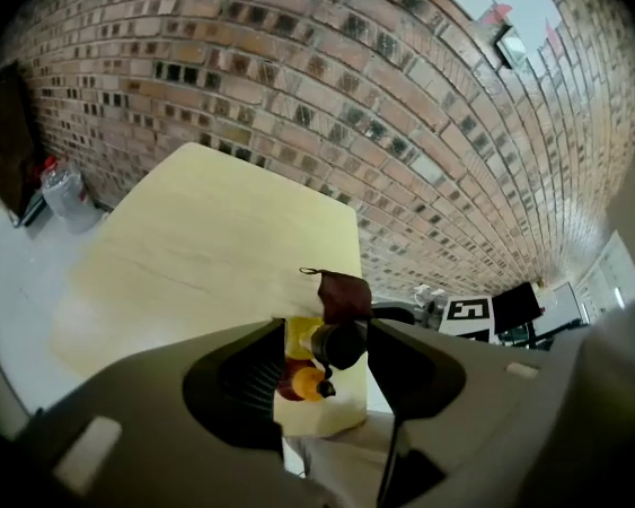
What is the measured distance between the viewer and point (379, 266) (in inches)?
36.79

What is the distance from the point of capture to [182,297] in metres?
0.247

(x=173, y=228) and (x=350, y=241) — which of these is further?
(x=350, y=241)

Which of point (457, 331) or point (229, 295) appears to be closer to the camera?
point (457, 331)

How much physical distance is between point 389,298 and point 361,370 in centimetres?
116.9

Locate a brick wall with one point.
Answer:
(389, 104)

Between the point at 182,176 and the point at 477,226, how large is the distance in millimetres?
1101

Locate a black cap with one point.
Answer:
(338, 343)

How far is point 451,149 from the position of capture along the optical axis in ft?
1.166

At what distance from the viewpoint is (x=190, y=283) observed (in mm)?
263

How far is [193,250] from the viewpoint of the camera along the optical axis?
0.949 ft

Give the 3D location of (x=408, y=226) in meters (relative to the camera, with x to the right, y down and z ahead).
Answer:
(0.378, -0.110, 0.643)

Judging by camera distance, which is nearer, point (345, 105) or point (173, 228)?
point (173, 228)

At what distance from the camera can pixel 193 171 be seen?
36.0cm

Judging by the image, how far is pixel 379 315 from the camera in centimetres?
26.6

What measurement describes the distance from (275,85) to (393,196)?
1.582 feet

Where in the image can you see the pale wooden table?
[208, 251]

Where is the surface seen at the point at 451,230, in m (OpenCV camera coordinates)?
(0.601, -0.094, 0.636)

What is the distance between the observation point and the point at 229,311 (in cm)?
27.6

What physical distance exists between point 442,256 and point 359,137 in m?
0.792
